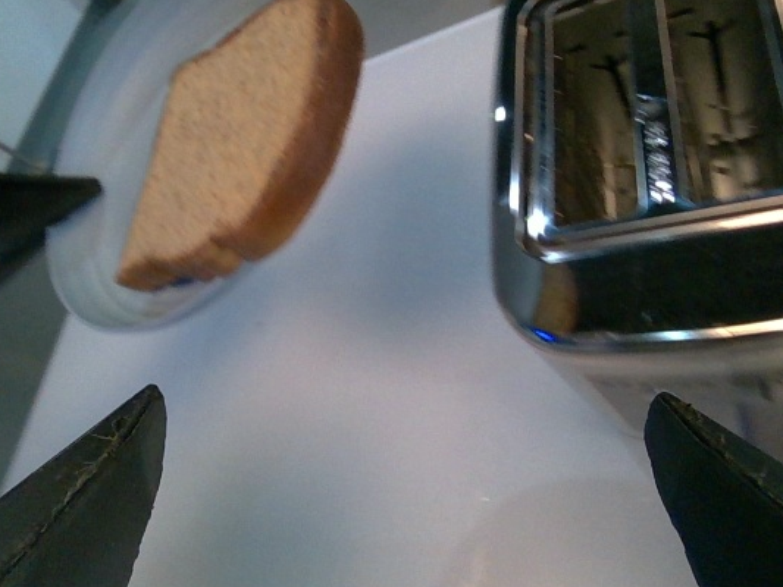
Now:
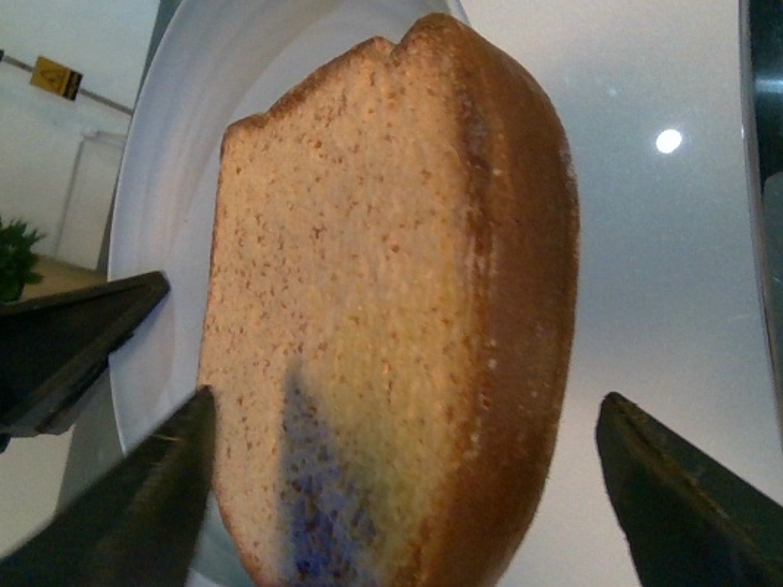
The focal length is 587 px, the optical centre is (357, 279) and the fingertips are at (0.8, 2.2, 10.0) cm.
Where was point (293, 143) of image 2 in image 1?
[230, 53]
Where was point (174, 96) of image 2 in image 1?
[120, 75]
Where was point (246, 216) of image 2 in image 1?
[188, 105]
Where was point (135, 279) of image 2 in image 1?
[77, 180]
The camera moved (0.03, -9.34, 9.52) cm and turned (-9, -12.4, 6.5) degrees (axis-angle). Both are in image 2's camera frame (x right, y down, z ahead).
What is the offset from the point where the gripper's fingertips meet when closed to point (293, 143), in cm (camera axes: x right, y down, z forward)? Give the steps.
Match in image 1: (230, 53)
Lens distortion: small
Without the rotation = (230, 53) rotated by (9, 12.4, -6.5) degrees = (323, -42)
Parallax in y = -42 - 143 = -185 px
Pixels from centre = -42 - 279 = -321 px
Depth = (focal length · move down - pixels from centre · move ahead) / parallax = (587 · (-9.34) - (-321) · 9.52) / (-185) = (-5482.58 - (-3055.92)) / (-185) = -2426.66 / (-185) = 13.1 cm
Right of the camera = (x - centre x) · depth / focal length = (293 - 357) · 13.1 / 587 = -1.4 cm
Down from the camera = (y - centre y) · depth / focal length = (143 - 279) · 13.1 / 587 = -3.0 cm
From the fingertips = (right, down, depth) - fingertips = (-1.4, -3.0, 13.1) - (0.8, 2.2, 10.0) = (-2.2, -5.2, 3.1) cm
Between the fingers? no
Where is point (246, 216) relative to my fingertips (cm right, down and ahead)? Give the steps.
Match in image 1: (188, 105)
Lens distortion: small
Without the rotation = (188, 105) rotated by (9, 12.4, -6.5) degrees = (290, 23)
Parallax in y = 23 - 216 = -193 px
Pixels from centre = 23 - 279 = -256 px
Depth = (focal length · move down - pixels from centre · move ahead) / parallax = (587 · (-9.34) - (-256) · 9.52) / (-193) = (-5482.58 - (-2437.12)) / (-193) = -3045.46 / (-193) = 15.8 cm
Right of the camera = (x - centre x) · depth / focal length = (246 - 357) · 15.8 / 587 = -3.0 cm
Down from the camera = (y - centre y) · depth / focal length = (216 - 279) · 15.8 / 587 = -1.7 cm
From the fingertips = (right, down, depth) - fingertips = (-3.0, -1.7, 15.8) - (0.8, 2.2, 10.0) = (-3.8, -3.9, 5.8) cm
Between the fingers? no
